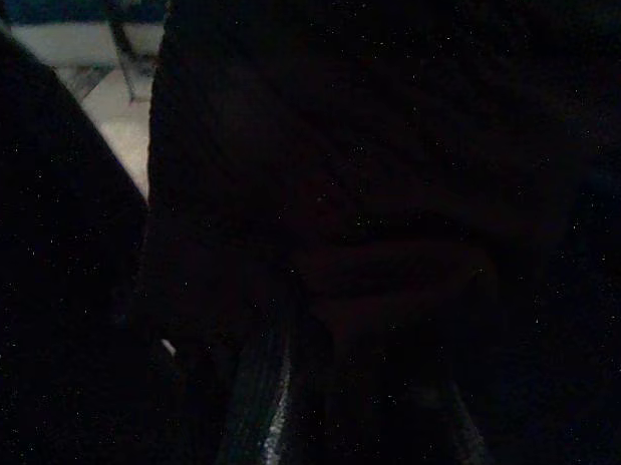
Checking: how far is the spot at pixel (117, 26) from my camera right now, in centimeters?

Depth: 93.9 centimeters.

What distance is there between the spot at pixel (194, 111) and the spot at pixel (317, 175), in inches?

I'd say 1.0 inches.

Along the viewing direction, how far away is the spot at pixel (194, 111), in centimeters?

Somewhere near 7.1 centimeters.

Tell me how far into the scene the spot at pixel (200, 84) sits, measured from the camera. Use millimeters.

Close to 69 millimeters.

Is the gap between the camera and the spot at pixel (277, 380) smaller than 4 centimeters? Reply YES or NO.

NO.

